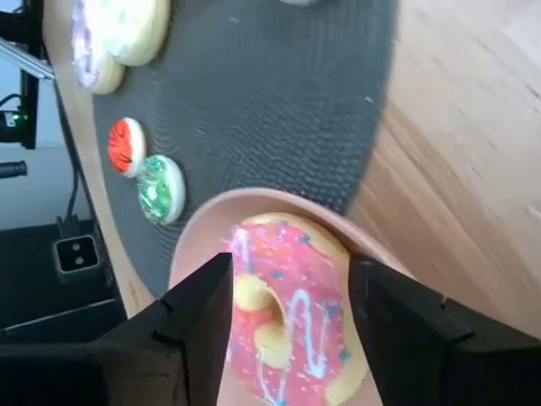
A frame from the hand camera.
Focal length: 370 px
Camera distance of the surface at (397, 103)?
The camera is 12.9 centimetres from the surface at (397, 103).
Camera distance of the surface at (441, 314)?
The camera is 6.9 centimetres from the surface at (441, 314).
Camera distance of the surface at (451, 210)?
The camera is 11.9 centimetres from the surface at (451, 210).
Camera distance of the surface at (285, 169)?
The camera is 17.6 centimetres from the surface at (285, 169).
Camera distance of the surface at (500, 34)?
The camera is 10.4 centimetres from the surface at (500, 34).
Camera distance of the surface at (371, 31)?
The camera is 13.4 centimetres from the surface at (371, 31).
